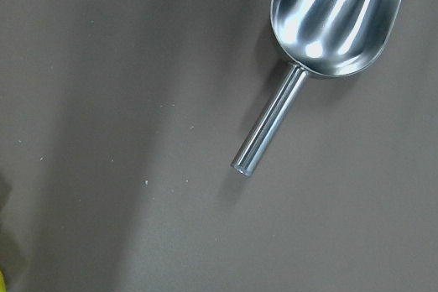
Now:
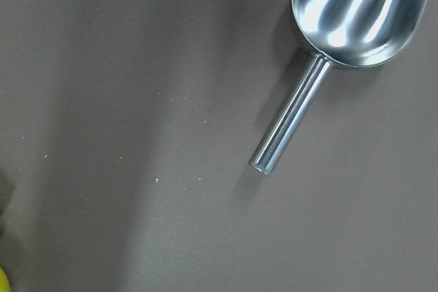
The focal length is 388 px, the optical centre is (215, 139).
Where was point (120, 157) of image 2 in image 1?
[112, 160]
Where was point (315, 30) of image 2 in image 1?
[294, 42]
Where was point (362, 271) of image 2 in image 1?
[341, 270]
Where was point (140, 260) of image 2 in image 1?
[130, 259]
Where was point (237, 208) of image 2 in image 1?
[223, 209]
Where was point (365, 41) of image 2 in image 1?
[339, 53]
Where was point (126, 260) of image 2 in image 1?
[116, 259]
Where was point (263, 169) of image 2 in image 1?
[244, 170]
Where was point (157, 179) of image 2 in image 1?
[146, 182]
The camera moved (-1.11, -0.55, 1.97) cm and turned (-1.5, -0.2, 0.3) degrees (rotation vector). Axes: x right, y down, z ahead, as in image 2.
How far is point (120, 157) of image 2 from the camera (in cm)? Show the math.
In image 1: (112, 160)
Lens distortion: small
With the camera's turn undone = (112, 160) rotated by (1.5, 0.2, -0.3) degrees = (114, 150)
Disparity in y = 150 - 157 = -7 px, too small to triangulate
Depth ≈ 33.5 cm
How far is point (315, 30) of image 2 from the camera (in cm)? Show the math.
In image 1: (294, 42)
Lens distortion: small
With the camera's turn undone = (294, 42) rotated by (1.5, 0.2, -0.3) degrees = (295, 31)
Disparity in x = 295 - 315 = -20 px
Pixels from centre = 295 - 215 = 80 px
Depth = (focal length · move right - pixels from centre · move ahead) / disparity = (388 · (-1.11) - 80 · 1.97) / (-20) = (-430.68 - 157.6) / (-20) = -588.28 / (-20) = 29.4 cm
